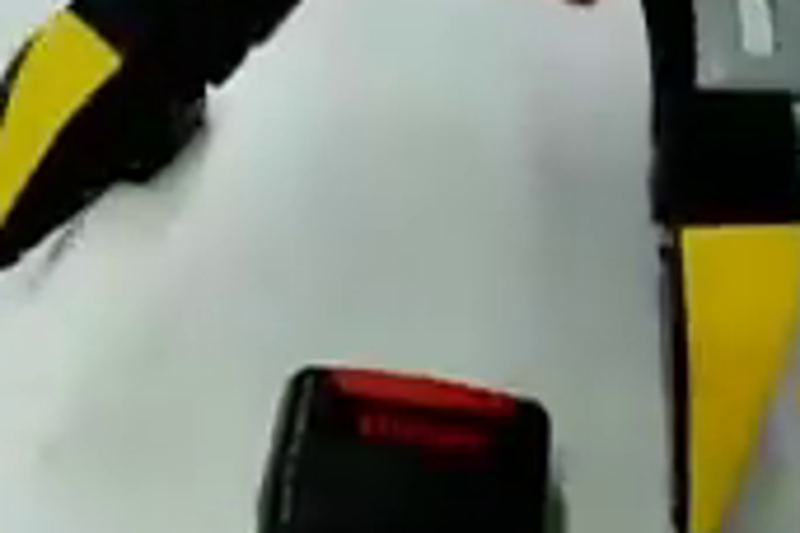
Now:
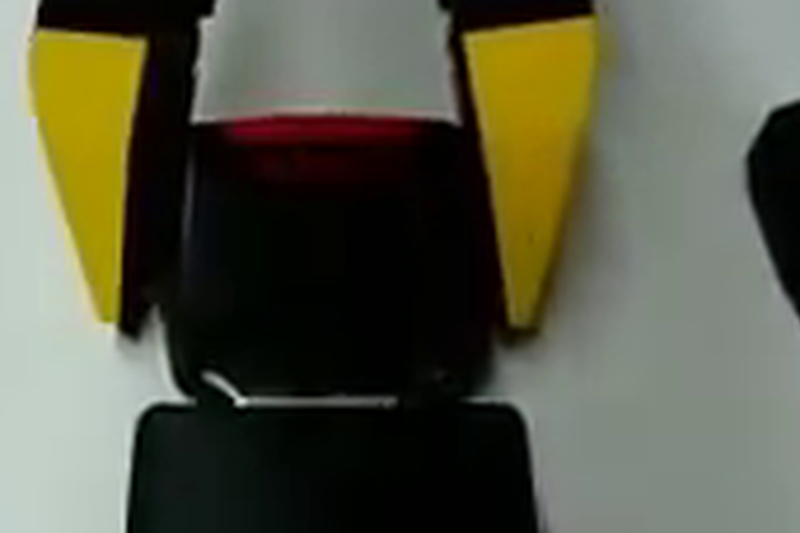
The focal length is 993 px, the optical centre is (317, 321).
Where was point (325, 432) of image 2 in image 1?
moved
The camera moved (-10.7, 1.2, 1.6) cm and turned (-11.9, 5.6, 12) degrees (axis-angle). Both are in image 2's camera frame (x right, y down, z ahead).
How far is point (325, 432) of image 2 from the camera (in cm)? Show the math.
In image 1: it moved, so can't triangulate
Depth by eye: about 13.1 cm
